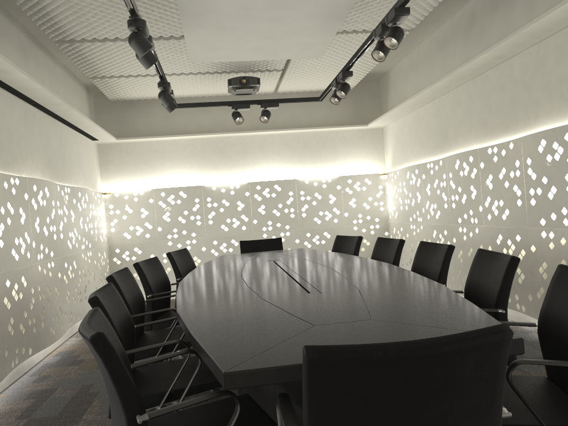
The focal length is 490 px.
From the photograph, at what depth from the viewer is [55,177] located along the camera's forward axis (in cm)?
449

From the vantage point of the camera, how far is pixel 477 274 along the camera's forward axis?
233 cm

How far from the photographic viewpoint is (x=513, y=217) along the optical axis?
366cm

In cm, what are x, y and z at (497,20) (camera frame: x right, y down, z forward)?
(166, -149, 382)

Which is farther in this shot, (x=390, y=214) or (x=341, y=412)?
(x=390, y=214)

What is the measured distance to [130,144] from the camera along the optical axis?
621 centimetres

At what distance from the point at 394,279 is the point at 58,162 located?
3590mm

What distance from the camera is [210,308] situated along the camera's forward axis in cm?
190

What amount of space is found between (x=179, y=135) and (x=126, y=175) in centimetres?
87

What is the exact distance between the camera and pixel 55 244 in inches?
164

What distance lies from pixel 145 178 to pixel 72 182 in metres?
1.31

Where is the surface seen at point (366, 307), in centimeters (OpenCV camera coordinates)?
(29, 33, 171)

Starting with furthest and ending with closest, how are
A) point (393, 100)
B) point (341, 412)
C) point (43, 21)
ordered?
1. point (393, 100)
2. point (43, 21)
3. point (341, 412)

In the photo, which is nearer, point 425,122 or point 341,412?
point 341,412

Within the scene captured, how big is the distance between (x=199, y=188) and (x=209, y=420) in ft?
15.8

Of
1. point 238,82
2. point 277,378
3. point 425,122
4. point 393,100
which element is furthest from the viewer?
point 393,100

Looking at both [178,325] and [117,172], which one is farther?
[117,172]

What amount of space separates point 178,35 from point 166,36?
10cm

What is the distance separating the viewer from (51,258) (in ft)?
13.5

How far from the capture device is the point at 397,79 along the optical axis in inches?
234

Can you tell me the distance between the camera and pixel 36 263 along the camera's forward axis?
12.3 feet

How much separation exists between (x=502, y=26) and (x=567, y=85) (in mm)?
902

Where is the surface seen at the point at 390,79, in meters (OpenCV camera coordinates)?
(1.34, -1.68, 6.19)
